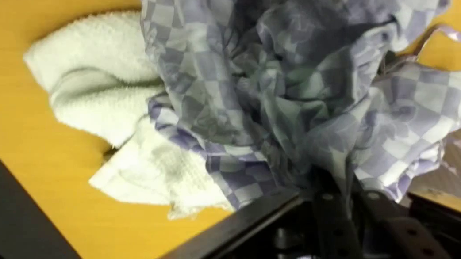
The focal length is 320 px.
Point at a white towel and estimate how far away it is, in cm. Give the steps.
Location: (90, 66)
Endpoints: (74, 21), (162, 204)
Apparent size = sqrt((162 - 74)**2 + (204 - 21)**2) = 203 px
Real size ~ 18.6 cm
Depth = focal length * real size / apparent size = 320 * 18.6 / 203 = 29.3 cm
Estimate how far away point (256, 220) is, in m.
0.11
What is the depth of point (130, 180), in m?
0.33
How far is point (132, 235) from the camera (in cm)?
49.1
